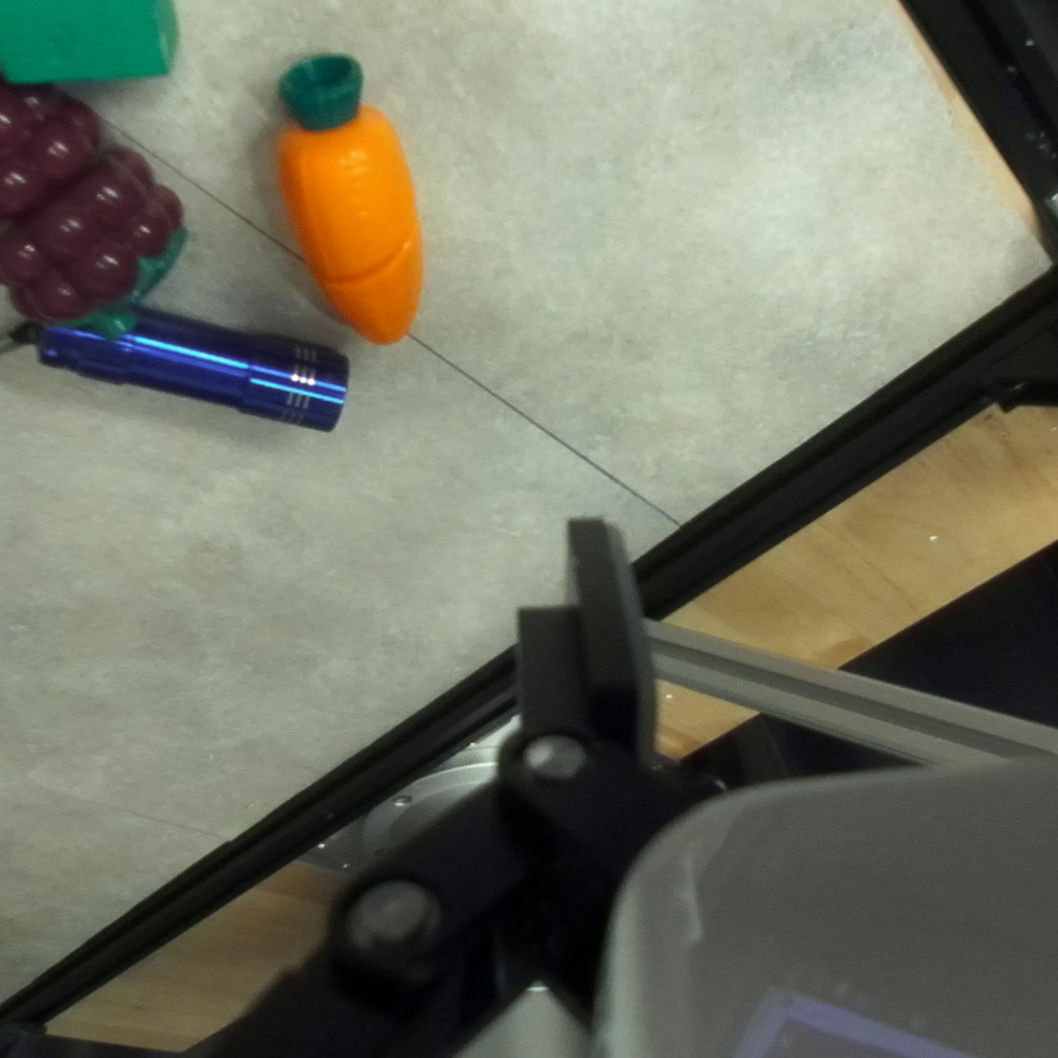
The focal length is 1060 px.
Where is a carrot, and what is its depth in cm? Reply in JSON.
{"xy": [347, 185], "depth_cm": 26.6}
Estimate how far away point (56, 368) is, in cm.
30.5
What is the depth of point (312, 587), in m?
0.420
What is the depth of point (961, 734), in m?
0.328
